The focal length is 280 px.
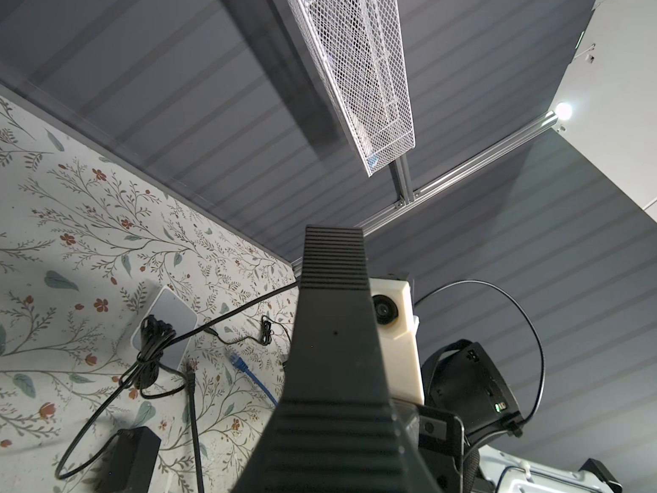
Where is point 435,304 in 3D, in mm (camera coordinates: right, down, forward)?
(317, 161, 838)

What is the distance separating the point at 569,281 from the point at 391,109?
25.77 inches

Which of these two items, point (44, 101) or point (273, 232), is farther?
point (273, 232)

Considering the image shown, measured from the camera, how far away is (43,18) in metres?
0.339

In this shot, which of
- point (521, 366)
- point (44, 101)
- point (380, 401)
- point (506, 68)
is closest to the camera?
point (380, 401)

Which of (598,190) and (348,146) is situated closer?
(348,146)

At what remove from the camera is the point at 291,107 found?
545mm

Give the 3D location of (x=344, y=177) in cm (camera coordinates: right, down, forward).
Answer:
(4.3, -17.3, 76.4)

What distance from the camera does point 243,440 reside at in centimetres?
7.3

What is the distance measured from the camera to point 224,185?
642mm

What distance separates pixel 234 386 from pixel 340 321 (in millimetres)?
458

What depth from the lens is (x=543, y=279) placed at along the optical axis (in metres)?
0.758

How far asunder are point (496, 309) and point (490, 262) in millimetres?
125

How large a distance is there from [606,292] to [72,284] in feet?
3.439

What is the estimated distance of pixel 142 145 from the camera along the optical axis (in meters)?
0.501

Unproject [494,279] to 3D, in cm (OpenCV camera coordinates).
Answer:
(47.2, 8.7, 80.3)

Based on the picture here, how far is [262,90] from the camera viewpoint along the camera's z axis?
1.637 feet

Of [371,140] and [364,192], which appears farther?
[364,192]

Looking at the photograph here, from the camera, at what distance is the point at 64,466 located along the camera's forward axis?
0.797ft

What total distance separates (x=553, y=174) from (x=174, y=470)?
3.522ft

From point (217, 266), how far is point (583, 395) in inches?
34.31

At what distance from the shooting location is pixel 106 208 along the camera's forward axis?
40.2 centimetres

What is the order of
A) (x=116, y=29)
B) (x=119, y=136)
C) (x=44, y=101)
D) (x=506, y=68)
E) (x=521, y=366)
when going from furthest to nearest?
(x=521, y=366), (x=506, y=68), (x=119, y=136), (x=44, y=101), (x=116, y=29)
